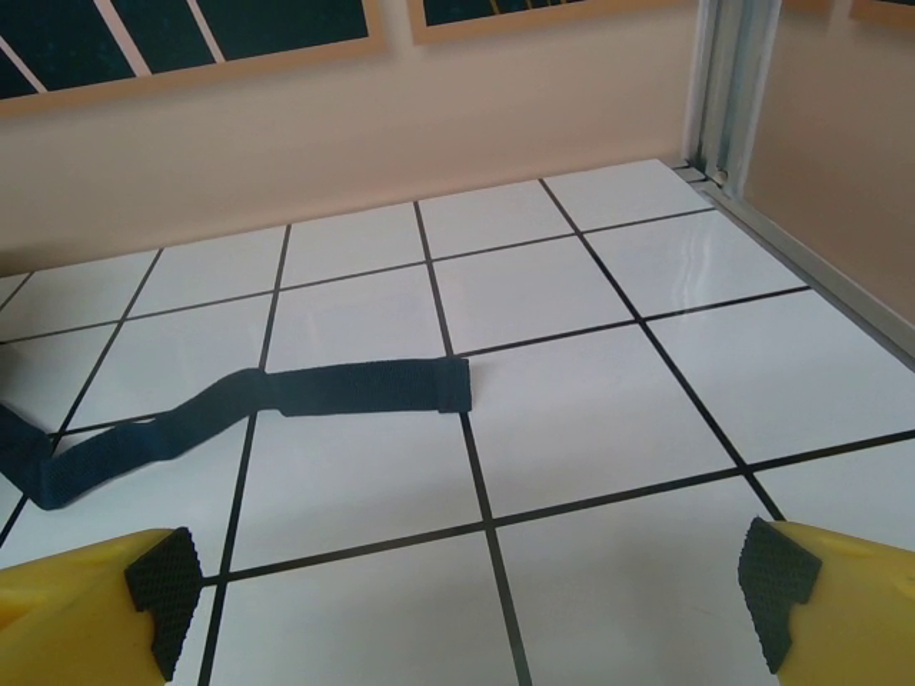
How close are the fingertips to the black strap at pixel (309, 390), distance-wise, in inches? Format: JSON
=> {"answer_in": 7.3}
